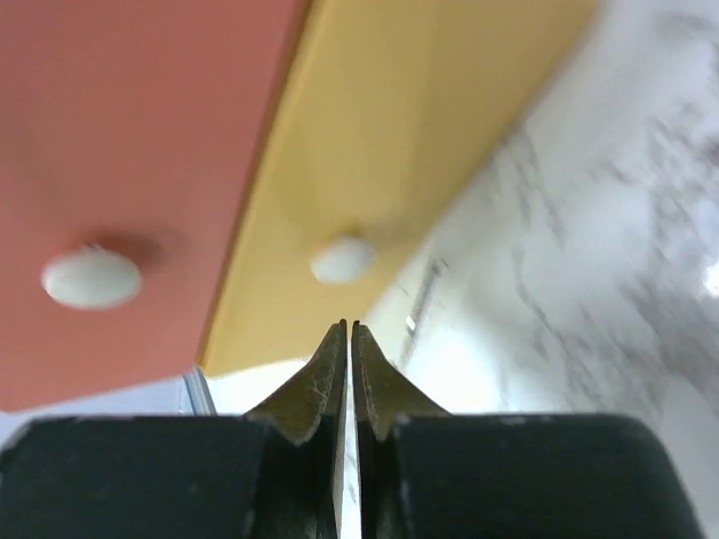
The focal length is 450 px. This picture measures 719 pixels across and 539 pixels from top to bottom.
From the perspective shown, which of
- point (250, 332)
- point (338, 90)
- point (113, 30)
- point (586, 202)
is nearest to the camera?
point (113, 30)

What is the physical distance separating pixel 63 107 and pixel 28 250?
41mm

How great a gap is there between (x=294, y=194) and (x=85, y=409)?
0.695 meters

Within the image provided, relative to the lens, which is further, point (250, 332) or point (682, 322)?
point (250, 332)

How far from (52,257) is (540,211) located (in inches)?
5.08

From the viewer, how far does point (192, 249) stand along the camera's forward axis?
4.89 inches

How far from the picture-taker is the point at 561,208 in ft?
0.406

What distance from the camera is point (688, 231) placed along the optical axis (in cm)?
9.8

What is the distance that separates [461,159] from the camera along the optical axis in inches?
5.27

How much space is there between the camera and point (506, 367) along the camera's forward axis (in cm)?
14.5

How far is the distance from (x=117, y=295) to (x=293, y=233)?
5.0 cm

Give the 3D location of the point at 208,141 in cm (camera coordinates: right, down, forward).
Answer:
(-3.2, -2.8, 9.6)

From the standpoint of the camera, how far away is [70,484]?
31mm

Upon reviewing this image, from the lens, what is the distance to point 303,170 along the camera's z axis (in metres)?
0.111

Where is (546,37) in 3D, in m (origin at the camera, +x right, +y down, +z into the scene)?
(0.043, -0.053, 0.101)

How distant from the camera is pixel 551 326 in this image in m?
0.130

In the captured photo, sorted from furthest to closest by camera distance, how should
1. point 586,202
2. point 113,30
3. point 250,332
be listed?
point 250,332
point 586,202
point 113,30

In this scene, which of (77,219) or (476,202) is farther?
(476,202)

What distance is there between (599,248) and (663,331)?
25 mm

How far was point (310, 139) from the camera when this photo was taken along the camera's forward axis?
0.339 ft

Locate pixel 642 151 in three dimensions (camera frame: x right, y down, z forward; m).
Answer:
(0.067, -0.028, 0.105)

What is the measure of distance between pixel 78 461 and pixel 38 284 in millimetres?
100
